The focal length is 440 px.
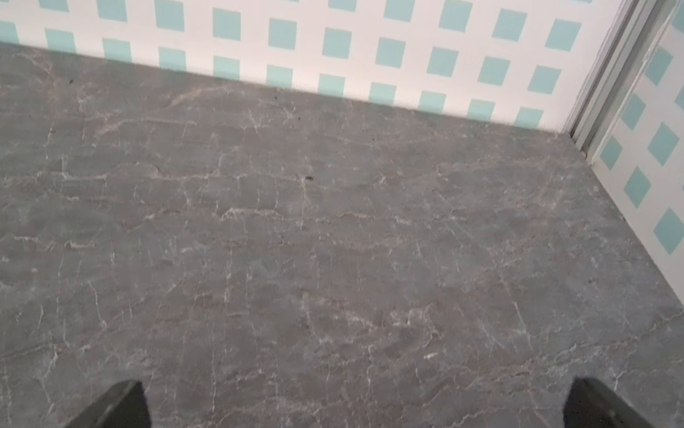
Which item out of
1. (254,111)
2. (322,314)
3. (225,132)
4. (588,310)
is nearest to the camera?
(322,314)

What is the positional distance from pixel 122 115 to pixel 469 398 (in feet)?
1.107

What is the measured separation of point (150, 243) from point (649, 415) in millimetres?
307

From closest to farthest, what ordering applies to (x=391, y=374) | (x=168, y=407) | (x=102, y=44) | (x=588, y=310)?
(x=168, y=407)
(x=391, y=374)
(x=588, y=310)
(x=102, y=44)

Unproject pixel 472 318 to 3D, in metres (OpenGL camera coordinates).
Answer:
(0.082, -0.060, -0.280)

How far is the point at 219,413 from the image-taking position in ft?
0.725

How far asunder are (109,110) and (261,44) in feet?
0.565

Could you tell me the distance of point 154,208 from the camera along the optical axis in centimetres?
30.7

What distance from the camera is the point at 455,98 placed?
0.501 meters

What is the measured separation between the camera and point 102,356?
233mm

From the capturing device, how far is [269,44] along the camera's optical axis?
0.472 meters

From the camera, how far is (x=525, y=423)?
23.8 cm

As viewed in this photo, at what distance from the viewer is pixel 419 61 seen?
0.476 metres

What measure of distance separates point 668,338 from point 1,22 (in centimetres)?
66.6

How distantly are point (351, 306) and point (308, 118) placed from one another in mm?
204

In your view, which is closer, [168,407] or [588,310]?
[168,407]

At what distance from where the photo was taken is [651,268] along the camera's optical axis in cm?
33.6

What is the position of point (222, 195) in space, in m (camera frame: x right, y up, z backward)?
(-0.087, 0.015, -0.327)

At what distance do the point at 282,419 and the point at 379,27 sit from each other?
371 mm

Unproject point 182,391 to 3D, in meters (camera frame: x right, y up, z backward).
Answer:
(-0.077, -0.079, -0.226)

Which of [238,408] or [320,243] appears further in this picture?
[320,243]

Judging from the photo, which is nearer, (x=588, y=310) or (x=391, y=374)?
(x=391, y=374)

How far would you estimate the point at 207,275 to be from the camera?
276 mm
